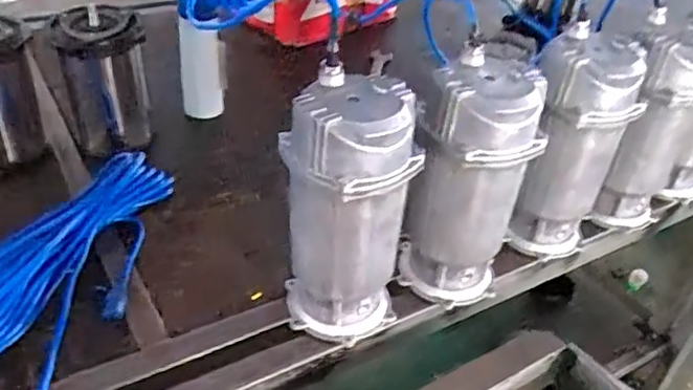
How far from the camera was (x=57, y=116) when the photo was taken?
1.10m

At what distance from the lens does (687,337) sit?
163.5cm

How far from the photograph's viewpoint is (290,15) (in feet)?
4.39

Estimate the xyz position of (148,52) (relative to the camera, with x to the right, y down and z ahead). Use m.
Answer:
(-0.517, -0.370, 1.690)

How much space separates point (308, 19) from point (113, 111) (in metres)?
0.48

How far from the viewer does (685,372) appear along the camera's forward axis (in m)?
1.86

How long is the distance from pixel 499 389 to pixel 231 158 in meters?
0.73

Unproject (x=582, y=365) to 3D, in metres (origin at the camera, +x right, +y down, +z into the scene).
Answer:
(0.289, 0.208, 0.794)

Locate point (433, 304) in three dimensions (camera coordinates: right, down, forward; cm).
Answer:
(11.3, 14.1, 83.8)

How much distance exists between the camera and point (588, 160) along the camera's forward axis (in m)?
0.83

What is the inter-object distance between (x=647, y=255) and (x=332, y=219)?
1836 mm

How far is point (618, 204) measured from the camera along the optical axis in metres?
0.98

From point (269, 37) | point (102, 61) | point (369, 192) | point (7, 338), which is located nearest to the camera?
point (369, 192)

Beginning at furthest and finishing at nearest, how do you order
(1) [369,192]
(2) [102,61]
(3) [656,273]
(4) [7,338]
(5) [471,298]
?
(3) [656,273], (2) [102,61], (5) [471,298], (4) [7,338], (1) [369,192]

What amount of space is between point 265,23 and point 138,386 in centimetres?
83.8

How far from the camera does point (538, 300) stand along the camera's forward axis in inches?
75.10

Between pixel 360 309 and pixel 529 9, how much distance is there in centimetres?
117.0

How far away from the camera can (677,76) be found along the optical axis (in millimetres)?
837

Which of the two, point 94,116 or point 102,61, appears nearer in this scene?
point 102,61

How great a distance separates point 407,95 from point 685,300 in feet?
4.17

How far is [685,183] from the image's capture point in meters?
1.07

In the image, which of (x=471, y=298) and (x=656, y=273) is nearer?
(x=471, y=298)

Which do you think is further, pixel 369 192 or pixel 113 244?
pixel 113 244
